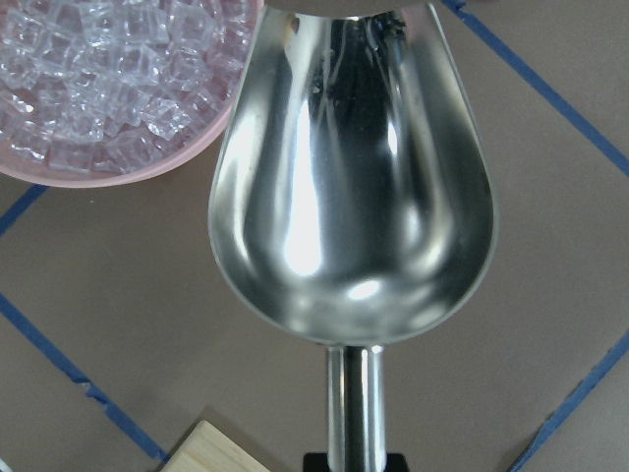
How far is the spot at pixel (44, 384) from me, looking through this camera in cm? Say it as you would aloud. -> thirty-five centimetres
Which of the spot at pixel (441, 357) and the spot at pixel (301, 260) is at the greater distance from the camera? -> the spot at pixel (441, 357)
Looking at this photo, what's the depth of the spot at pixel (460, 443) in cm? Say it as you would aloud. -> thirty-seven centimetres
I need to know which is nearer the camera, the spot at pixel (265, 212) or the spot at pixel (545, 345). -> the spot at pixel (265, 212)
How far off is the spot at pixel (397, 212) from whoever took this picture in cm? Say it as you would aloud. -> thirteen centimetres
